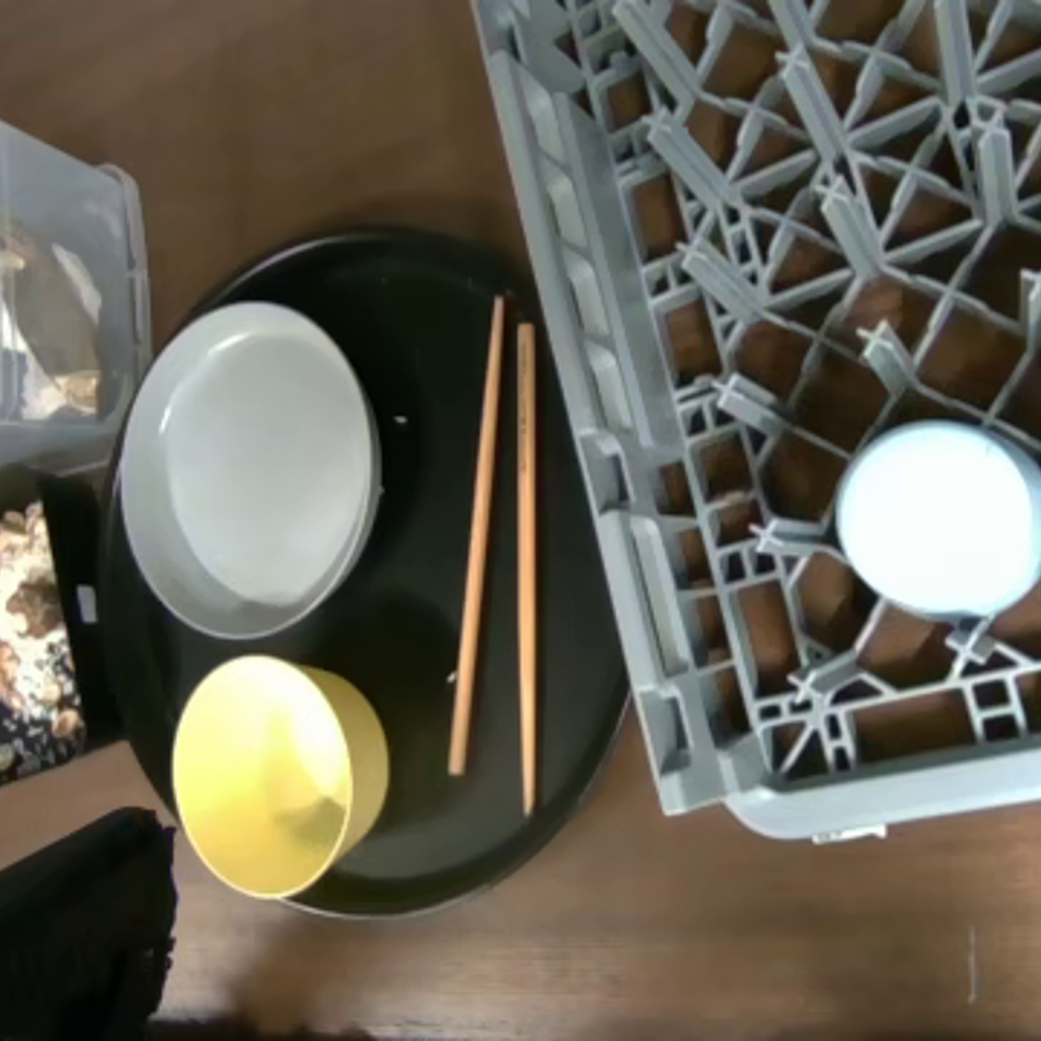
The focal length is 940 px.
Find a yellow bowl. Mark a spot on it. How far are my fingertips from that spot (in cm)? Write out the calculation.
Where the fingertips would meet: pixel (614, 864), depth ≈ 9.5 cm
Yellow bowl: pixel (281, 741), depth ≈ 51.1 cm
Ahead = object depth - fingertip depth = 51.1 - 9.5 = 41.6 cm
Right of the fingertips ≈ -18.2 cm
Down from the fingertips ≈ 8.7 cm
Distance = √(ahead² + right² + down²) = √(41.6² + (-18.2)² + 8.7²) = 46.2 cm
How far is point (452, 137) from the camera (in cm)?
50.1
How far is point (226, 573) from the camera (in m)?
0.546
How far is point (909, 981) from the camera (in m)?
0.388
